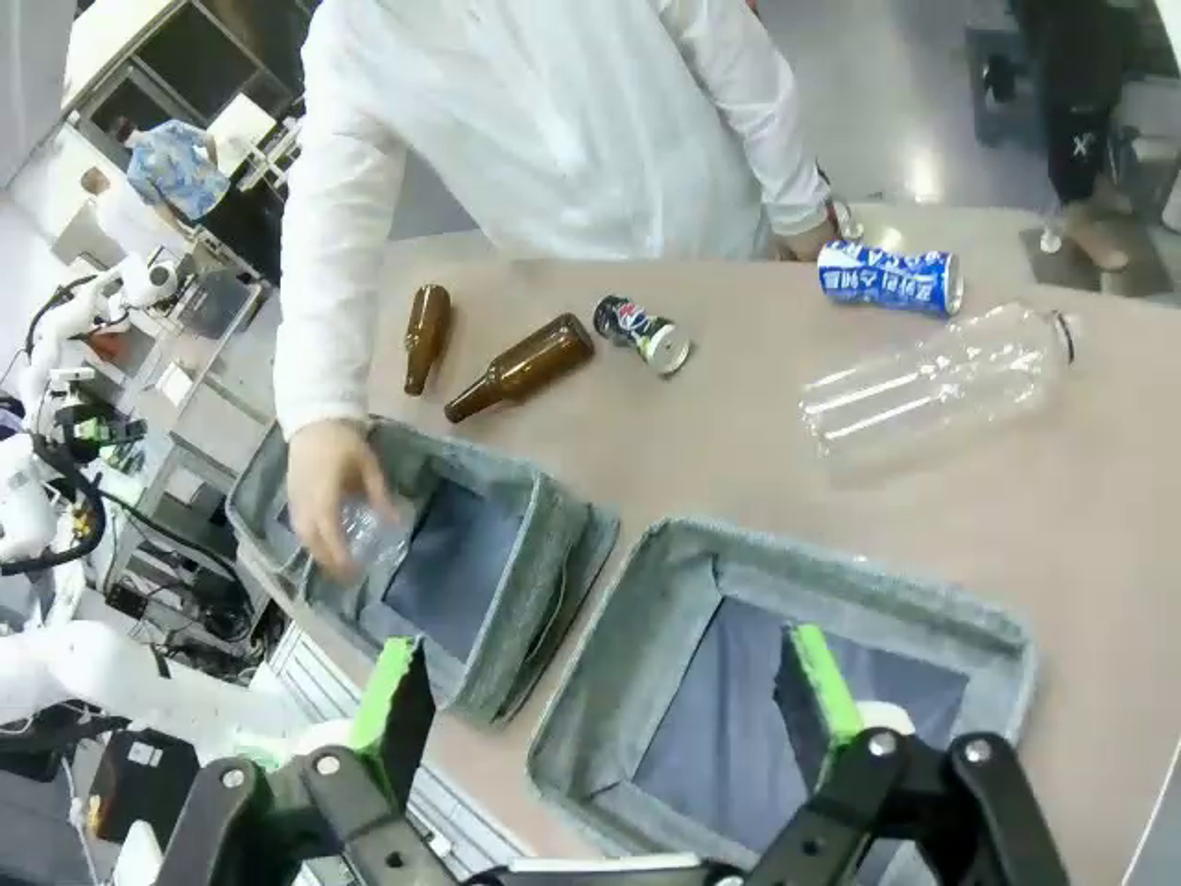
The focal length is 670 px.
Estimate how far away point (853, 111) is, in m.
2.020
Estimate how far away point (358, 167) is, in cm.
67.2
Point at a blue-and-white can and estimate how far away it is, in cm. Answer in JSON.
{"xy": [858, 272], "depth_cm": 53.7}
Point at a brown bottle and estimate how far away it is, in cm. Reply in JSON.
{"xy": [560, 346], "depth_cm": 72.4}
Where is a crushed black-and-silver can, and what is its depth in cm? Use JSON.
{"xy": [624, 323], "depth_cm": 67.1}
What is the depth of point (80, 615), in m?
1.759
